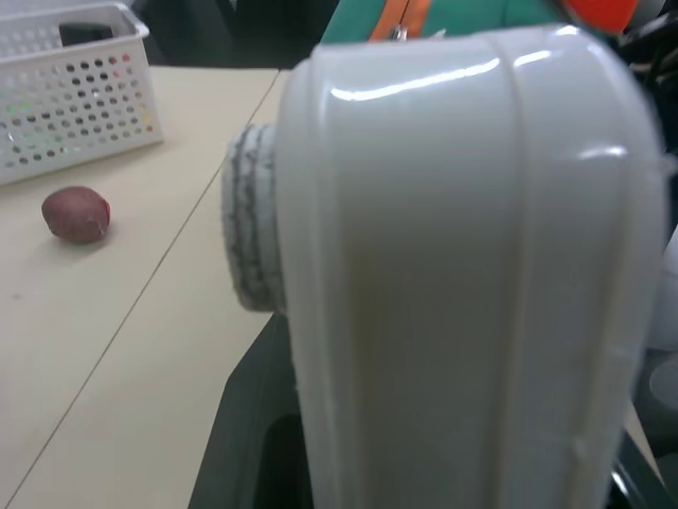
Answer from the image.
Operator: distance camera the point at 390,248
In metres, please. Return JSON.
Robot: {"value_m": 0.047}
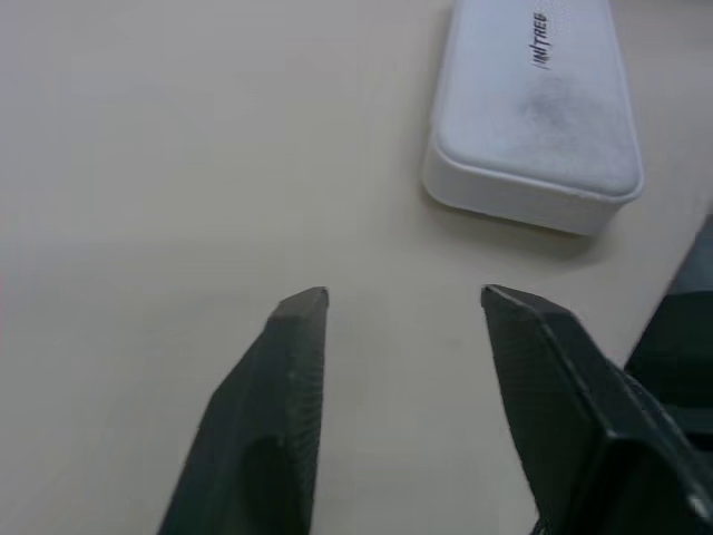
Operator: distance camera the point at 294,402
In metres, please. Return JSON.
Robot: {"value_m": 0.063}
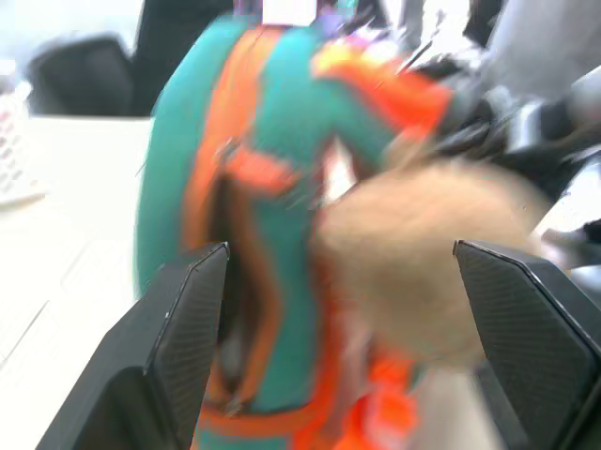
Operator: distance camera the point at 443,179
In metres, please. Return JSON.
Robot: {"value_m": 0.129}
